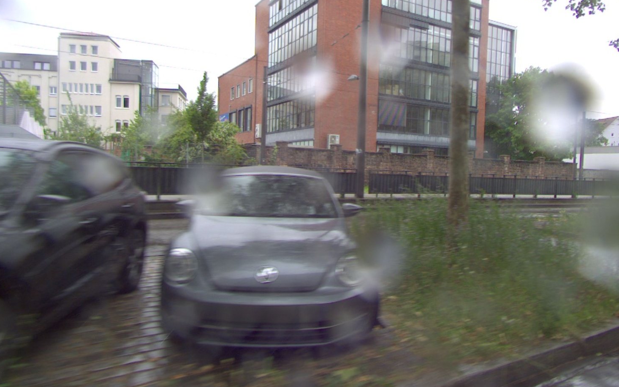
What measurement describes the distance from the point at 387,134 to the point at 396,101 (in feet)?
9.39

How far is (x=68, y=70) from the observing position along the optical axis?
7043 centimetres

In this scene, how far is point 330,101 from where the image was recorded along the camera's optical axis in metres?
32.8

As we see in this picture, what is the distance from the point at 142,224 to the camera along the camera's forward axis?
535 centimetres

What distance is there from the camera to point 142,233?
17.2 feet

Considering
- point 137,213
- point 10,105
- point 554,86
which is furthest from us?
point 10,105

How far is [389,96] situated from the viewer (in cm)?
3548

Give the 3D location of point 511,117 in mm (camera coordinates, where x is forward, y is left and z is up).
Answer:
(43577, -20775, 7594)

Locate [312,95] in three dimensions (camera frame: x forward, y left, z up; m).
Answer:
(33.09, -0.21, 7.55)

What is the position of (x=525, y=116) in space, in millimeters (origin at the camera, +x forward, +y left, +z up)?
(41954, -21292, 7346)

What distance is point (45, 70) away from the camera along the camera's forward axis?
6982 cm

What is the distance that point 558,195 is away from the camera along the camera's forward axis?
20.5m

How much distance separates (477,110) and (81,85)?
64.9m

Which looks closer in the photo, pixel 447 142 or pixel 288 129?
pixel 447 142

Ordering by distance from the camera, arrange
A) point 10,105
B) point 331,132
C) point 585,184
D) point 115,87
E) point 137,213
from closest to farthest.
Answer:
point 137,213, point 585,184, point 331,132, point 10,105, point 115,87

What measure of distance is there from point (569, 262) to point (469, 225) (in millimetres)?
1550

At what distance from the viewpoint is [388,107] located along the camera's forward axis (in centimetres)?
3572

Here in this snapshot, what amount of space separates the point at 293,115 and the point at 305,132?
2927 mm

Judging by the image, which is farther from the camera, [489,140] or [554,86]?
[489,140]

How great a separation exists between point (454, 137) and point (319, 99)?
26670 millimetres

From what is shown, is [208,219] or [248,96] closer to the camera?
[208,219]

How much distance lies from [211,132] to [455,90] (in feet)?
67.1

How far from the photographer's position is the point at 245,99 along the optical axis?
1787 inches
